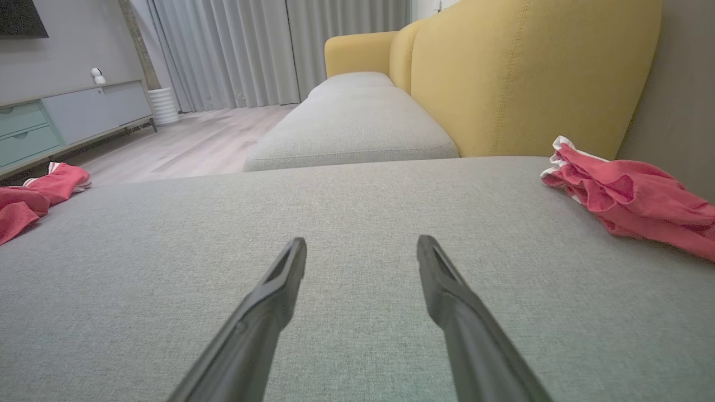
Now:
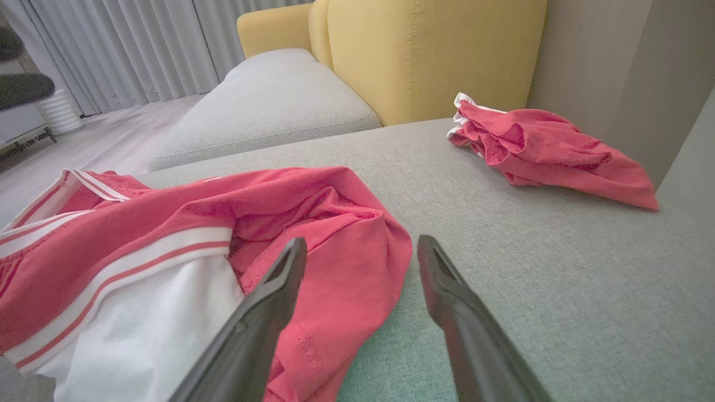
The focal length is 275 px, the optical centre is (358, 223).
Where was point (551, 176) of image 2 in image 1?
[656, 231]
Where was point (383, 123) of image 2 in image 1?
[461, 152]
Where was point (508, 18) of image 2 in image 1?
[610, 65]
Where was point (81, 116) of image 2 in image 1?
[179, 112]
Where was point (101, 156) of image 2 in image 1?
[192, 148]
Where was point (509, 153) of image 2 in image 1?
[615, 202]
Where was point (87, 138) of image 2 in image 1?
[182, 132]
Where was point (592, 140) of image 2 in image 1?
[700, 201]
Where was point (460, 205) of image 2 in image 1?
[556, 245]
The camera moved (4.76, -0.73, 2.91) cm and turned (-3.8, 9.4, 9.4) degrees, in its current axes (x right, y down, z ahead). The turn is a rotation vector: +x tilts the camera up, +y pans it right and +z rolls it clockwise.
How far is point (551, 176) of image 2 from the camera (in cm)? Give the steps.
Same point in image 1: (656, 231)
Lens distortion: too large to triangulate
Depth ≈ 24.2 cm
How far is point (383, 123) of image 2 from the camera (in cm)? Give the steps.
Same point in image 1: (461, 152)
Lens distortion: small
Without the rotation = (461, 152) rotated by (3.8, -9.4, -9.4) degrees = (400, 124)
Disparity in x = 400 − 383 = 17 px
Pixels from centre = 400 − 358 = 42 px
Depth = (focal length × move right − pixels from centre × move ahead) ÷ disparity = (275 × 4.76 − 42 × 2.91) ÷ 17 = (1309 − 122.22) ÷ 17 = 1186.78 ÷ 17 = 69.8 cm
